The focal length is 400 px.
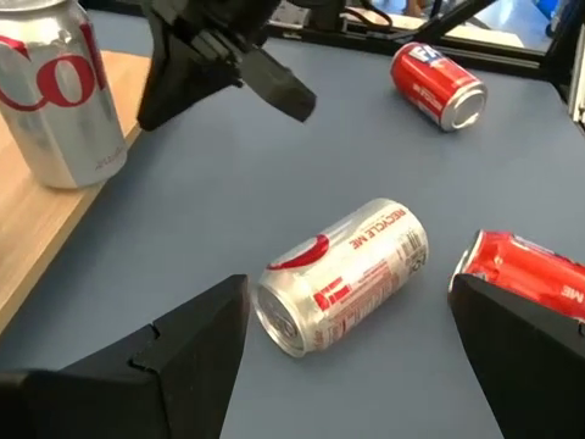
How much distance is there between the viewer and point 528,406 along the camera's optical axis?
0.072 metres

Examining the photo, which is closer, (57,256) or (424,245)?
(424,245)

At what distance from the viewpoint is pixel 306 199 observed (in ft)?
1.198

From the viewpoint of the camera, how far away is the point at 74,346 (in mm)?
256

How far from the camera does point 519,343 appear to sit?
0.241ft

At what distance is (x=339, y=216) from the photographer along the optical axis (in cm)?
35.3

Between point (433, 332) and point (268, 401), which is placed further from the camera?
point (433, 332)

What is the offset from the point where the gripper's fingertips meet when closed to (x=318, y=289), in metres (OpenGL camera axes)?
(-0.001, -0.020, -0.120)

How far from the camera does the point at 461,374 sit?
25.8 cm

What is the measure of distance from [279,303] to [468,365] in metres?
0.143

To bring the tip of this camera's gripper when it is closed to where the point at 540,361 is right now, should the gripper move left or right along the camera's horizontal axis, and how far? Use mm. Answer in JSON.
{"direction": "right", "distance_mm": 28}

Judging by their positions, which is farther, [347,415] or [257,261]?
[257,261]

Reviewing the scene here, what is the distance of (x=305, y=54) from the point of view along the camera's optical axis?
1.875 ft

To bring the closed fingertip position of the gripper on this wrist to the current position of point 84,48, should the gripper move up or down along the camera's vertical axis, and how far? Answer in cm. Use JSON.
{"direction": "up", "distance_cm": 11.9}

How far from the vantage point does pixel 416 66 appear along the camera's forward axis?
0.469 meters

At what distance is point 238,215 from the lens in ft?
1.129

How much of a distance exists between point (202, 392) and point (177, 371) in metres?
0.013

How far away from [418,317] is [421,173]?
0.174m

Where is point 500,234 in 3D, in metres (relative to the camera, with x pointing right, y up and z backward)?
(0.150, -0.011, -0.275)

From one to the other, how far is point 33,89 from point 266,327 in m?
0.196

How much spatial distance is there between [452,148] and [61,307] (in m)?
0.405

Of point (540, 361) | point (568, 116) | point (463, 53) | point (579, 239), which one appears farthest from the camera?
point (463, 53)

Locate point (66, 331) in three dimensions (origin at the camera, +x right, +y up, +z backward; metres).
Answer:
(-0.147, -0.073, -0.263)

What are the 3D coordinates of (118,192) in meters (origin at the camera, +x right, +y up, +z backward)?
(-0.152, 0.024, -0.355)

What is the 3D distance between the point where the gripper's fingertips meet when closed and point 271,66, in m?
0.163

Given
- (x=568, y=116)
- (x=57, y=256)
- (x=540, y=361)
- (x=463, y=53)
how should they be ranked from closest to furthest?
(x=540, y=361), (x=57, y=256), (x=568, y=116), (x=463, y=53)

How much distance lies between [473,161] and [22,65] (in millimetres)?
405
